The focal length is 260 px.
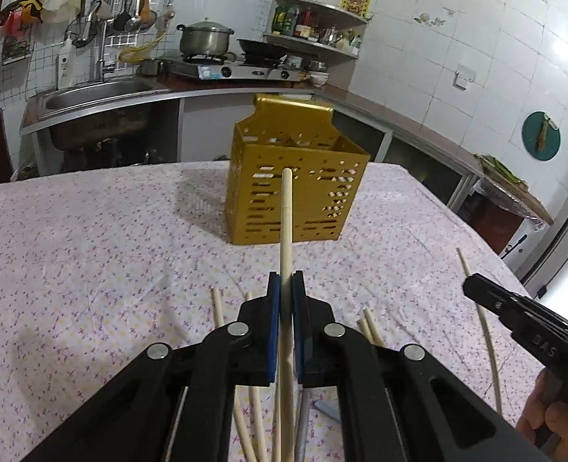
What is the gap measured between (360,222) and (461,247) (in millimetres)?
233

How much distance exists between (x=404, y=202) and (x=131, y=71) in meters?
1.393

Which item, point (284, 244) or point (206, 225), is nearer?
point (284, 244)

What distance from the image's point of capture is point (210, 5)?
1047 millimetres

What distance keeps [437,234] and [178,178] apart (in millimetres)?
476

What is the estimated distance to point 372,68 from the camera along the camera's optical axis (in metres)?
1.606

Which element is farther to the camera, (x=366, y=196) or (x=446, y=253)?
(x=366, y=196)

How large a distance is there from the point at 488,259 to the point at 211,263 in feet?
1.688

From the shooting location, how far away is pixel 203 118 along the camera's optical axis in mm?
1015

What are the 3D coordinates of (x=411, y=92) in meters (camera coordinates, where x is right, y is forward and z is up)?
(0.935, 1.516, 0.995)

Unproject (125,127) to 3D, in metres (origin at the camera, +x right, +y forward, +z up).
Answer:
(-0.595, 0.773, 0.377)

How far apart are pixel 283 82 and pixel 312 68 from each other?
0.644 meters

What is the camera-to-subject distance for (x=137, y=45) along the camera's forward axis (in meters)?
0.902

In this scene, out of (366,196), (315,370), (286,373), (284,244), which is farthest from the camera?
(366,196)

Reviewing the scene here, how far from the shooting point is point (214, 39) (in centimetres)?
90.4

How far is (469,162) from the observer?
3.623ft

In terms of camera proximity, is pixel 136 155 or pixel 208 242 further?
pixel 136 155

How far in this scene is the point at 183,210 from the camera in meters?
0.333

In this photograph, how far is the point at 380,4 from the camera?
1283 millimetres

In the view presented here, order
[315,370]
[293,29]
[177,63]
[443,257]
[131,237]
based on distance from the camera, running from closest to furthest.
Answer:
[315,370]
[131,237]
[443,257]
[177,63]
[293,29]

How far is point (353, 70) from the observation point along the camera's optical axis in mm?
1707

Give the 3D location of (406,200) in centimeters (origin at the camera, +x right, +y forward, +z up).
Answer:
(26.3, 50.7, 6.2)

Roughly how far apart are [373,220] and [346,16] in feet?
6.078
